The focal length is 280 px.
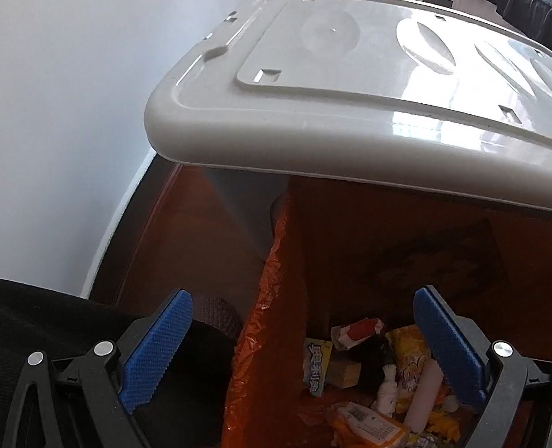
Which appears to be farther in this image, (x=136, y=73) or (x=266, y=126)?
(x=136, y=73)

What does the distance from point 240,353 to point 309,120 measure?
0.15 meters

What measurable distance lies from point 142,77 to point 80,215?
30.2 centimetres

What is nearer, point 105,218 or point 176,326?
point 176,326

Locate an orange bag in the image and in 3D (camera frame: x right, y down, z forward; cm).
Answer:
(348, 238), at (6.6, 1.3, 25.1)

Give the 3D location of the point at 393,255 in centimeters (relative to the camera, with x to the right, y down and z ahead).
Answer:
(11.5, 3.2, 25.8)

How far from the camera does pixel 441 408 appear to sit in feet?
1.03

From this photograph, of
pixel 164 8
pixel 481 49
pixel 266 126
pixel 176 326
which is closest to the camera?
pixel 176 326

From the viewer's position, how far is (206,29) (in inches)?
25.31

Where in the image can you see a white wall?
(50,77)

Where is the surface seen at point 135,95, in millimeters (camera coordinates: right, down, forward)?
(-291, -255, 476)

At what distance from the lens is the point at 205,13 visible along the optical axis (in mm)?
605

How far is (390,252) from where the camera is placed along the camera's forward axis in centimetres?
25.5

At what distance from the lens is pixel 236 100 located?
0.661 feet

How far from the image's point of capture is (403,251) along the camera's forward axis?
0.821 feet

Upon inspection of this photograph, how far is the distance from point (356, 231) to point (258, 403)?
163 mm

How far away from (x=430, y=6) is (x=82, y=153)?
2.188 feet

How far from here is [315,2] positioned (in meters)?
0.34

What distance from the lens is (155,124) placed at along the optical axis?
19.1cm
